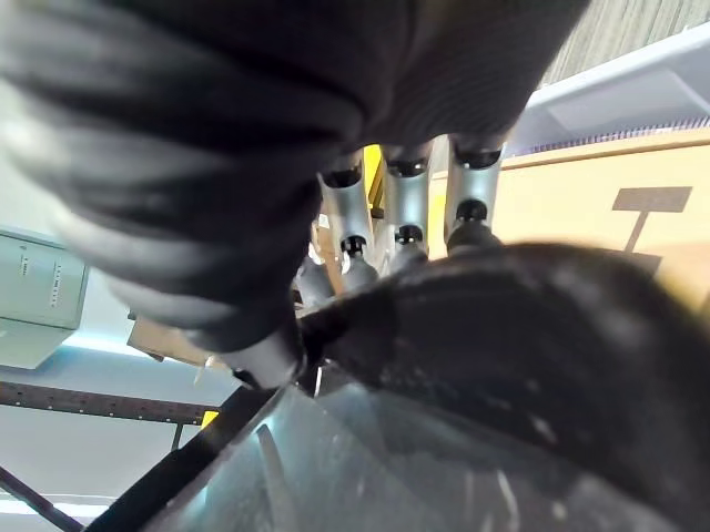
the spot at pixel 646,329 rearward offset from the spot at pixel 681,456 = 5.2 cm
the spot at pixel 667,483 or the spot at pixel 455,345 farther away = The spot at pixel 455,345
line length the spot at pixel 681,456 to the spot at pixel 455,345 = 6.0 cm
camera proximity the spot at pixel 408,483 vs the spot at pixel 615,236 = The spot at pixel 408,483
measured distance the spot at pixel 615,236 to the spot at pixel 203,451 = 27.4 cm
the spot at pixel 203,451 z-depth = 10.4 cm
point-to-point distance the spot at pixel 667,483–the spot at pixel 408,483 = 6.0 cm
